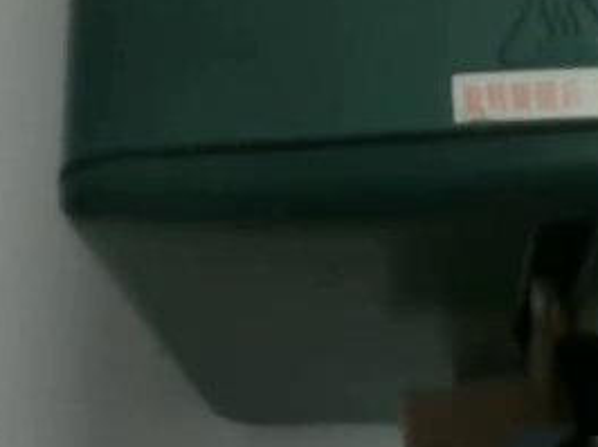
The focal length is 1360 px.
(1) What's the depth to the surface at (x=504, y=196)? (Unit: inches)
Solution: 6.3 inches or so.
(2) Give me the depth of the surface at (x=127, y=227). (Unit: inches)
Solution: It's about 6.6 inches away.
(3) What depth does the camera see the surface at (x=277, y=93) at? (Unit: inches)
Solution: Depth: 6.4 inches.
(4) Check whether the distance from the camera to the surface at (x=210, y=436) exceeds 30 inches.
Solution: no
(5) Camera distance of the surface at (x=288, y=434)? (Unit: inches)
Solution: Roughly 12.3 inches.
(6) How far is the surface at (x=351, y=55) to the surface at (x=127, y=227)? (Unit: inches)
Solution: My estimate is 1.4 inches.
(7) What's the as-the-crow-flies distance from the surface at (x=504, y=196) to the surface at (x=288, y=434)? (Unit: inches)
Solution: Roughly 6.3 inches in a straight line.
(8) What distance separates the surface at (x=7, y=261) from the camera? (Unit: inches)
Solution: The depth is 13.1 inches.
